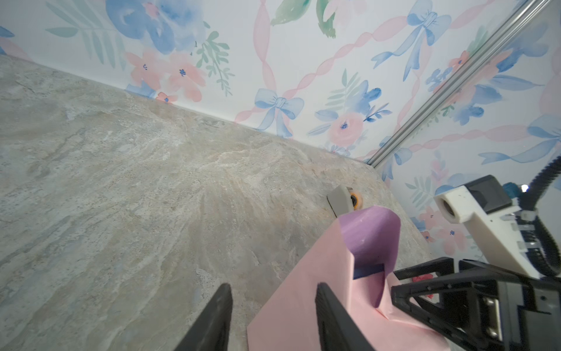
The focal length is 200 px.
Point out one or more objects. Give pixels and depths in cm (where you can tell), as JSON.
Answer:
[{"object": "gift box", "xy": [368, 271]}, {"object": "grey tape dispenser", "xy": [343, 202], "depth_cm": 44.6}]

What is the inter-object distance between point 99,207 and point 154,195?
5.9 cm

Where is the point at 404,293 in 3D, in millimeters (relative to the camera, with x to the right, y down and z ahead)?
(120, 101, 185)

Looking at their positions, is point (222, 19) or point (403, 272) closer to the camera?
point (403, 272)

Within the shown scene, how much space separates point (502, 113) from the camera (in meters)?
0.549

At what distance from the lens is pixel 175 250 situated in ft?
0.806

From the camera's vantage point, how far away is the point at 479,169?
22.47 inches

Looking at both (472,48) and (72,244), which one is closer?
(72,244)

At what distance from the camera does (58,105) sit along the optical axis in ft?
0.970

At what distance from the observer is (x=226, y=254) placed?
0.894 feet

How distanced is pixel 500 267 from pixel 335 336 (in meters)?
0.225

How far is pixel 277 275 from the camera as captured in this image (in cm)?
28.9

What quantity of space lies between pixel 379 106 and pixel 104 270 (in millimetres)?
741

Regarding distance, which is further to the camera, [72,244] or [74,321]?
[72,244]

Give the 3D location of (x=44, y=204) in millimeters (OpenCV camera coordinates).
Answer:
(-252, 26, 213)

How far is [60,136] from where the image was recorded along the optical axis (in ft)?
0.880

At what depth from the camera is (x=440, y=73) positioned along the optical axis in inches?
24.43

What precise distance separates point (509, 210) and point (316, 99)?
457mm
